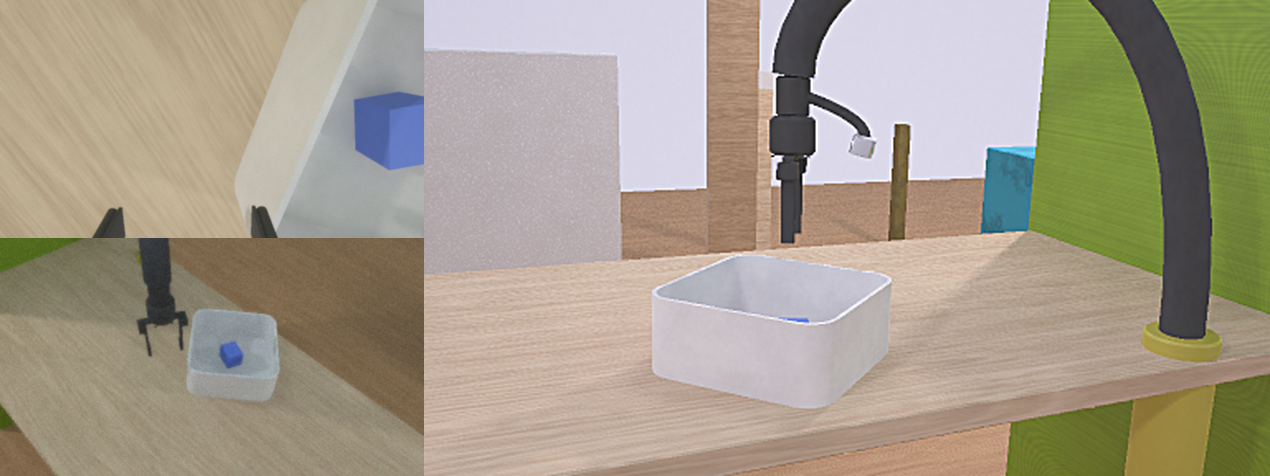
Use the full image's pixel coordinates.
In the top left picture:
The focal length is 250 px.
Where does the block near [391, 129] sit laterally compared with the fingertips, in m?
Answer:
For the block near [391, 129]: 0.144 meters right.
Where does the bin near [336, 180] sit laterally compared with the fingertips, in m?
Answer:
For the bin near [336, 180]: 0.132 meters right.
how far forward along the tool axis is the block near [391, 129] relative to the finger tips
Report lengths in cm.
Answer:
Around 6.4 centimeters to go.
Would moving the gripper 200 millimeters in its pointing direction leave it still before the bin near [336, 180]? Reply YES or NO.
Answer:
NO
